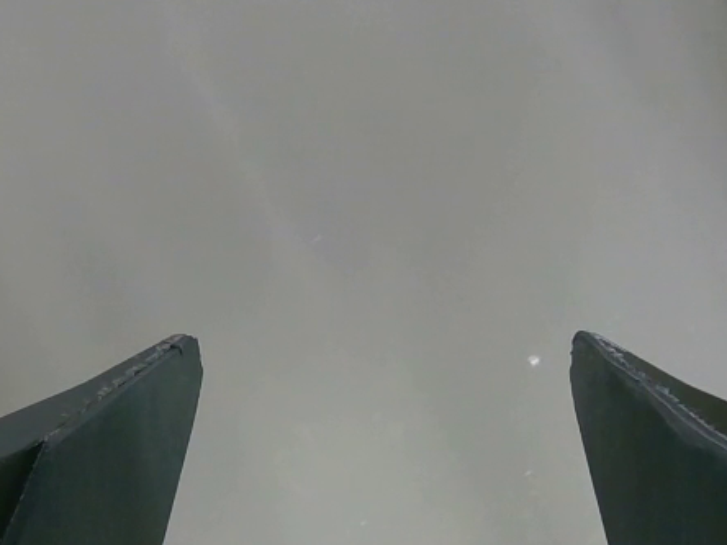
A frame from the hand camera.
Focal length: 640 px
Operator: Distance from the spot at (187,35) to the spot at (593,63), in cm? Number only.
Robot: 27.0
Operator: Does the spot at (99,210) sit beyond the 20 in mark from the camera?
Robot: nope
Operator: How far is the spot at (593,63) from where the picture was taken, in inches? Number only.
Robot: 17.2
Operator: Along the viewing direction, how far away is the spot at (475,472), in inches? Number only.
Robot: 15.4
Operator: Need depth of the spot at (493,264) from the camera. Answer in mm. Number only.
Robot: 407
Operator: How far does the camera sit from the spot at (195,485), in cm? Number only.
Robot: 36.1
